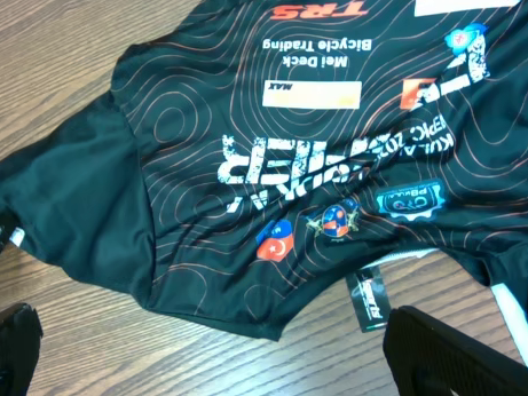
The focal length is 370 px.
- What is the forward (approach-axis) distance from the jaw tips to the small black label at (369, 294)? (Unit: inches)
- 7.2 inches
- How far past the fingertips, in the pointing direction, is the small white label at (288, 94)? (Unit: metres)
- 0.285 metres
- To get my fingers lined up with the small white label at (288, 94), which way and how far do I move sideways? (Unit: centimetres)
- right 7.0 centimetres
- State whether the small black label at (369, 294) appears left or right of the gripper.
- right
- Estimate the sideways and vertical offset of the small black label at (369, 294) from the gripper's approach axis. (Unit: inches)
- right 5.3 inches, down 5.8 inches
